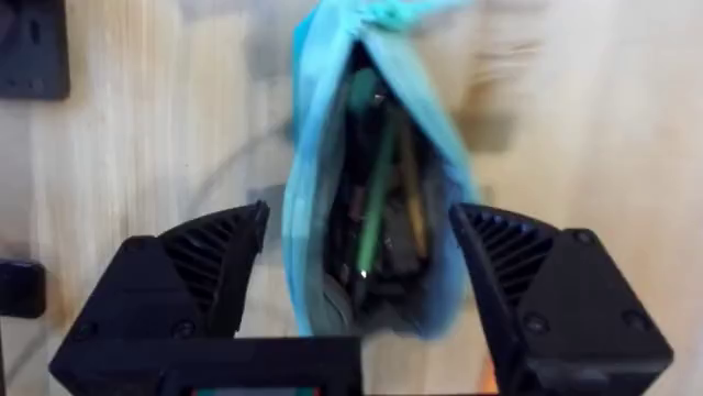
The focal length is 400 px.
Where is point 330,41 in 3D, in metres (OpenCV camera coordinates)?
(-0.015, -0.083, 0.222)

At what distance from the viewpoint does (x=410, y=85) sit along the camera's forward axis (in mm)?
202

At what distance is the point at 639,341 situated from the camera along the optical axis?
0.102m

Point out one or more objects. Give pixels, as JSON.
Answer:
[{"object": "bag", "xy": [313, 143]}]

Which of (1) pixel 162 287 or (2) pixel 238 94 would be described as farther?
(2) pixel 238 94

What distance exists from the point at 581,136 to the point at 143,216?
33.4cm

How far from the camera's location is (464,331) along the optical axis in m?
0.324

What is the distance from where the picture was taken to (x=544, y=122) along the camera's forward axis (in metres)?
0.290

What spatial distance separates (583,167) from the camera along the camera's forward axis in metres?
0.296

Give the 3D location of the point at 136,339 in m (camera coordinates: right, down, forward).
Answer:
(-0.058, 0.039, 0.106)

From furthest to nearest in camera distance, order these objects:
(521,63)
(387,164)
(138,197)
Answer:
(138,197), (521,63), (387,164)

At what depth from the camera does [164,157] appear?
30.3cm

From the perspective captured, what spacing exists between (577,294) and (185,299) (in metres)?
0.115

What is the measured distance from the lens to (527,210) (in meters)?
0.304

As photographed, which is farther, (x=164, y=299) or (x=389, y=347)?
(x=389, y=347)

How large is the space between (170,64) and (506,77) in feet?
0.788

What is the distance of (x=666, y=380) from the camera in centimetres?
32.9

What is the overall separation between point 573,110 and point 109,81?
1.105ft
